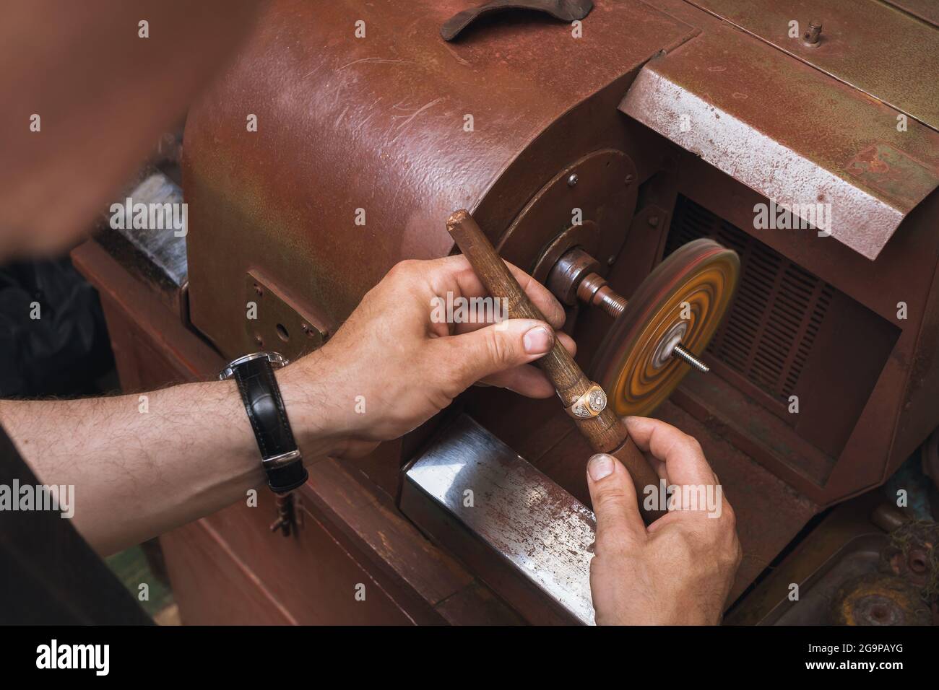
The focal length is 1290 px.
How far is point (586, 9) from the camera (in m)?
0.69
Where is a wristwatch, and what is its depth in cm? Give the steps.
Pixel: (268, 418)
Edges: (249, 356), (290, 489)
Apparent size = sqrt((290 - 249)**2 + (489 - 356)**2) = 139 px
True size ~ 6.9 cm
Distance from the camera = focal length * true size / apparent size = 1290 * 6.9 / 139 = 64.0 cm
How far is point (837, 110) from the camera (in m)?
0.65
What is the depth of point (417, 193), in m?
0.63
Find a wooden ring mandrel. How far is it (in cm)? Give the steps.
Pixel: (557, 356)
Edges: (453, 213), (661, 512)
Apparent size = sqrt((661 - 453)**2 + (512 - 213)**2) = 364 px
True size ~ 17.5 cm
Distance from the camera = focal length * true size / apparent size = 1290 * 17.5 / 364 = 62.0 cm
